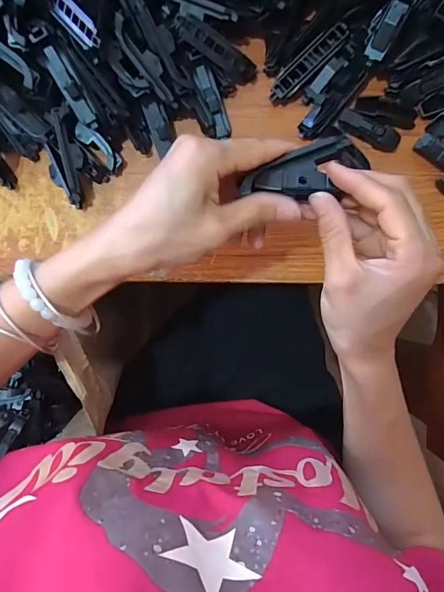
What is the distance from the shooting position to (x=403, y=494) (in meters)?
0.289

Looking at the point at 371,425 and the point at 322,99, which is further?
the point at 322,99

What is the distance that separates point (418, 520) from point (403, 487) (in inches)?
1.07

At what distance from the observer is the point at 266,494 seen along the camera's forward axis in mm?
206

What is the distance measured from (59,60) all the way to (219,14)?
0.131m

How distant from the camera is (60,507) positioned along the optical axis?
0.585 ft

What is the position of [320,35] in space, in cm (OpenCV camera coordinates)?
(8.2, -21.6, 33.2)

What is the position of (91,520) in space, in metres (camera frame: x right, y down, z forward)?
(-0.055, 0.095, 0.169)

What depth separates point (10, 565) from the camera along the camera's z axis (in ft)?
0.513

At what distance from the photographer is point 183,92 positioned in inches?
13.14

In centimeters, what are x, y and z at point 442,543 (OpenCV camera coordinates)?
(16.7, 18.7, 30.2)

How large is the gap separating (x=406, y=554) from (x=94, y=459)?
21.6cm

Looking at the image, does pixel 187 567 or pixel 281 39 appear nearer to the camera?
pixel 187 567

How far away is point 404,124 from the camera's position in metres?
0.344

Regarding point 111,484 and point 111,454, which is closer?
point 111,484

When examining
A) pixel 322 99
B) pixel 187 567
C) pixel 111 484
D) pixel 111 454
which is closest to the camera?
pixel 187 567

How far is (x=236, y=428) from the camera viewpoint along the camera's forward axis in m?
0.361

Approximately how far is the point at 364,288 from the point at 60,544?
0.193m

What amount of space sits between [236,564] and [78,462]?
0.094 meters

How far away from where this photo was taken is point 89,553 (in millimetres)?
156

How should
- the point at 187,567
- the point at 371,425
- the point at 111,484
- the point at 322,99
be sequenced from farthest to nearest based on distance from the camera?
the point at 322,99 > the point at 371,425 > the point at 111,484 > the point at 187,567

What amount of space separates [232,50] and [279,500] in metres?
0.333

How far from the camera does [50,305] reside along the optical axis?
0.763 feet
